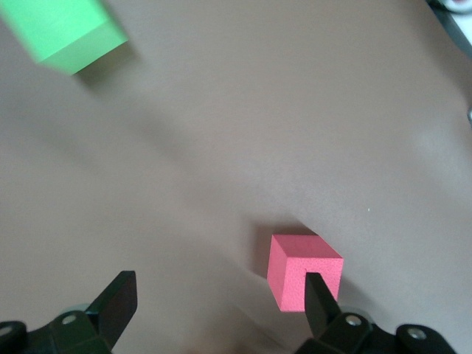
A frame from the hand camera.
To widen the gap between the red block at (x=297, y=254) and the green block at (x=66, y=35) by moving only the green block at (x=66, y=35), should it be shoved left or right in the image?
left
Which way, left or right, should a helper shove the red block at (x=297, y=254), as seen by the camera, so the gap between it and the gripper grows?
right
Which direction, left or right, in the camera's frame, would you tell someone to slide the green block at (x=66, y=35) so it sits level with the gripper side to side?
right
